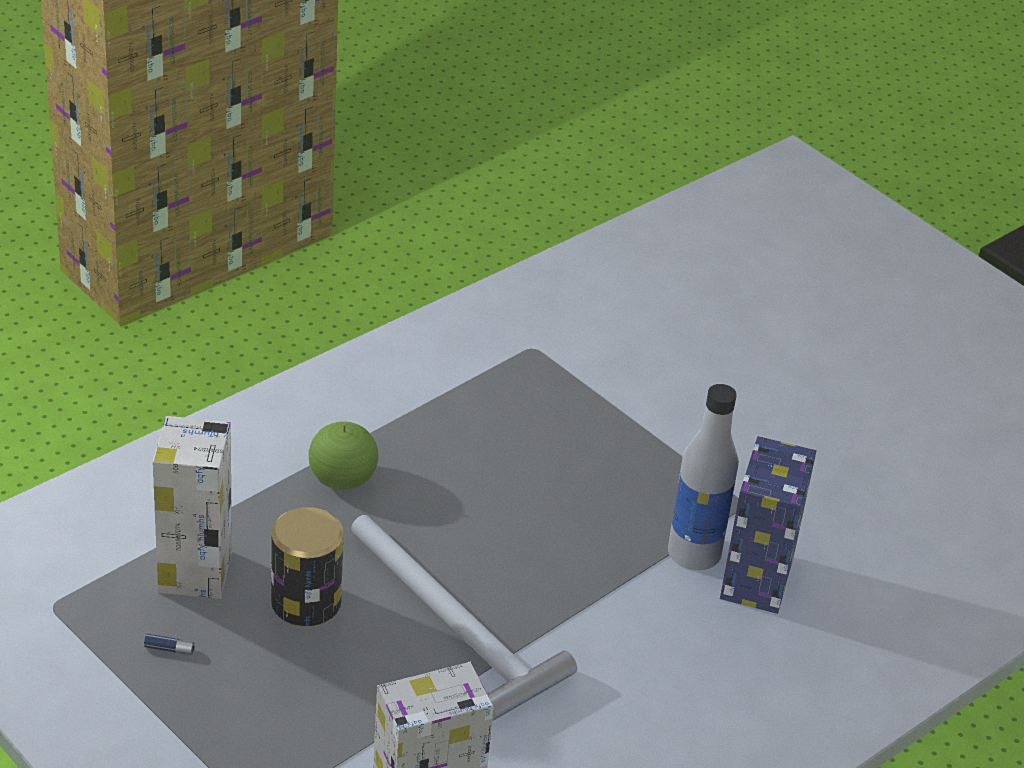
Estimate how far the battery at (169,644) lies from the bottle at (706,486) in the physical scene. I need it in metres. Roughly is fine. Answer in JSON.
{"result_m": 0.6}
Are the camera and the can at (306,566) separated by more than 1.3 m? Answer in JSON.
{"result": true}
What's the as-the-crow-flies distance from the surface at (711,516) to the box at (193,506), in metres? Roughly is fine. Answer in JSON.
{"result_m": 0.6}
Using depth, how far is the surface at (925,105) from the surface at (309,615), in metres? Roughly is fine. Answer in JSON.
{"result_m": 2.7}
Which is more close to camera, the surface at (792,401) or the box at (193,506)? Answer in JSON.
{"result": "box at (193,506)"}
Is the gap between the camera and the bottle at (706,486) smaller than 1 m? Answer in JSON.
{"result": false}
